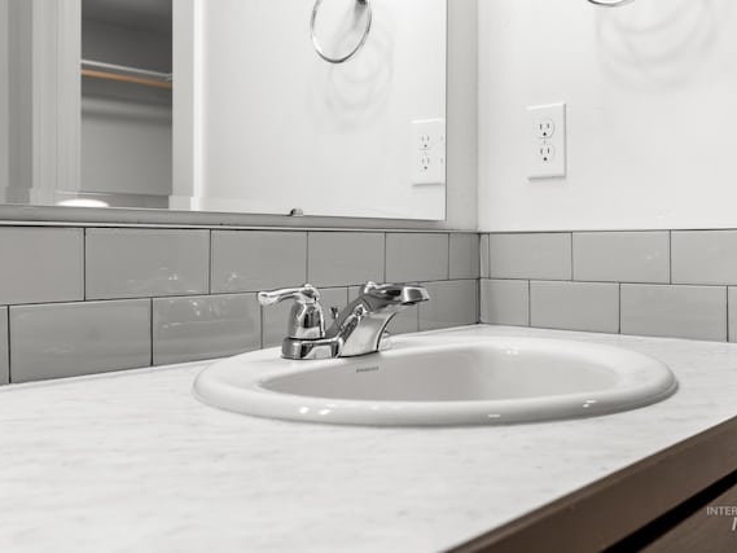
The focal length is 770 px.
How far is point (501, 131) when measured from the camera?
1.49 meters

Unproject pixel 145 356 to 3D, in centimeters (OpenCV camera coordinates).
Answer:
(-28, 10, 97)

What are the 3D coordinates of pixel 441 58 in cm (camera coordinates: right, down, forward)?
(14, -41, 146)

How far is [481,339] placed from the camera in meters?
1.15

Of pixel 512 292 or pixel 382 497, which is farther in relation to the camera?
pixel 512 292

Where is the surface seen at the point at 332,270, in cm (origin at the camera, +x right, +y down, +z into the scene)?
(-6, -1, 120)

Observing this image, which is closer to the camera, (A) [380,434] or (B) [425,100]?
(A) [380,434]

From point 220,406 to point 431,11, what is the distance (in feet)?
3.26

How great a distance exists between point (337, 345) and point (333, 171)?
0.37 meters

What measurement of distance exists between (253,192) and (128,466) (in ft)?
2.00

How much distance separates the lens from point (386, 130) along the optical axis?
1369 mm

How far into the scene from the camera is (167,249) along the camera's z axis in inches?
38.7

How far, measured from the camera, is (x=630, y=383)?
0.80 m

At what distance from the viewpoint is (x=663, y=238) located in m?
1.27

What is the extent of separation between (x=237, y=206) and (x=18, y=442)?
52 cm

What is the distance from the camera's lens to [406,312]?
1.34 metres

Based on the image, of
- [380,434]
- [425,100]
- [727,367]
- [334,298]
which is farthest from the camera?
[425,100]

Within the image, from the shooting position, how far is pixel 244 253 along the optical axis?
107 centimetres

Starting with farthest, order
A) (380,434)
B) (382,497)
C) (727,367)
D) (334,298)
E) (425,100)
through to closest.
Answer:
(425,100)
(334,298)
(727,367)
(380,434)
(382,497)

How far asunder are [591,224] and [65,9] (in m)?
0.91

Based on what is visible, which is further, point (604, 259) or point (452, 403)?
point (604, 259)

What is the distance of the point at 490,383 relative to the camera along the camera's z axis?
114 cm

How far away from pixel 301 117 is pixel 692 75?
25.0 inches
